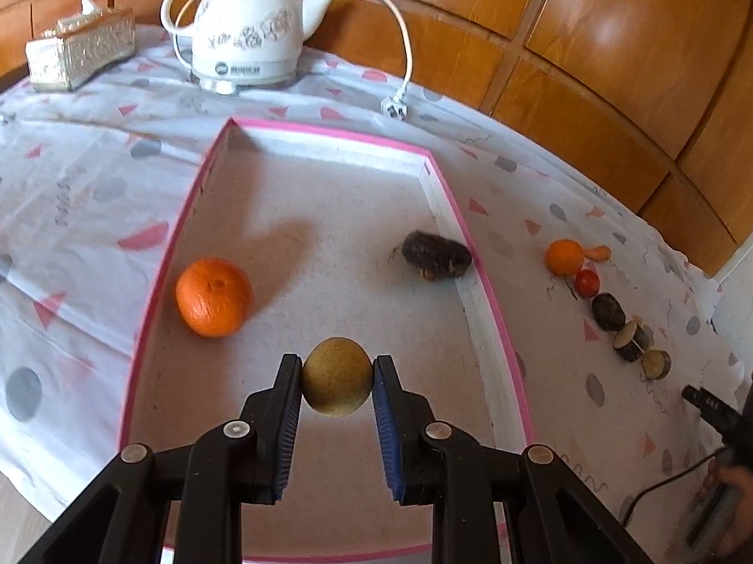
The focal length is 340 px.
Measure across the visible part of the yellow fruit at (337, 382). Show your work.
True size ≈ 2.7 cm
Edge pixels: (337, 337), (337, 416)
Size in pixels = 416 − 337 = 79 px
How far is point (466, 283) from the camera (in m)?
0.220
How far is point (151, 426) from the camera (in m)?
0.128
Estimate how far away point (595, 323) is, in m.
0.261
